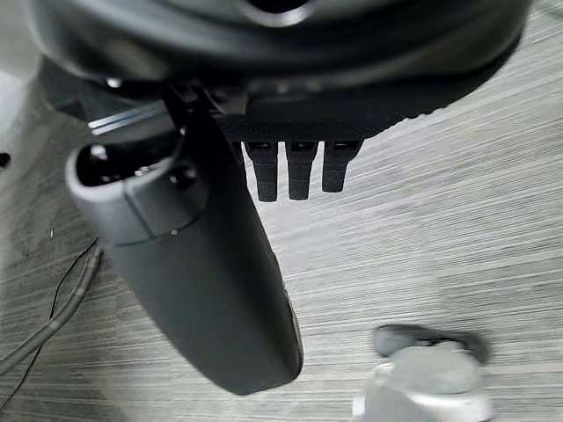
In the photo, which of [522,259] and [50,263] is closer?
[522,259]

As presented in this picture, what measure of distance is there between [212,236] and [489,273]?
585 mm

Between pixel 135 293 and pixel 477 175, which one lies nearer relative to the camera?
pixel 135 293

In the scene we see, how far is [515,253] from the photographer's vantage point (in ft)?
1.545

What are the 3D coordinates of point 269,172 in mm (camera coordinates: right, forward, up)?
(-9, 145, 23)

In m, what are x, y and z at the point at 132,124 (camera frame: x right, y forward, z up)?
(-0.030, 0.052, 0.018)

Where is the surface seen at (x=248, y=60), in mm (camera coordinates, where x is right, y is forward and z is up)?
(-6, 46, 27)

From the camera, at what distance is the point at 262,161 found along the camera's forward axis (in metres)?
0.132

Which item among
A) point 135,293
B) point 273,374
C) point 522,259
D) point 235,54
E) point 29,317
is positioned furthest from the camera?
point 29,317

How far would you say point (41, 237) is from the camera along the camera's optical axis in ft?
3.870

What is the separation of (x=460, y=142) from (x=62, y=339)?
1489 millimetres

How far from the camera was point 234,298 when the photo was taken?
7.0 cm

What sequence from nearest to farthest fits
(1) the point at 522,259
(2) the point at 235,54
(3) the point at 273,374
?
(2) the point at 235,54
(3) the point at 273,374
(1) the point at 522,259

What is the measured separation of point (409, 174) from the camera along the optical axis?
574 millimetres

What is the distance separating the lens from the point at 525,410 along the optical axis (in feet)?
1.386

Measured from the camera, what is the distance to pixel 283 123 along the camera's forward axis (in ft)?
0.241

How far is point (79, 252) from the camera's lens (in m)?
1.041

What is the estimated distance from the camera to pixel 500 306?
1.531ft

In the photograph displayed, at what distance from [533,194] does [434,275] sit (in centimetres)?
22.7

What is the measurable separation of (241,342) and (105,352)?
1.128 metres

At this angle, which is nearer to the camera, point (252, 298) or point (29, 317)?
point (252, 298)

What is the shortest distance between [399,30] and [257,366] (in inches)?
3.68

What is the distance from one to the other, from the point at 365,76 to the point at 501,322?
59.4 cm
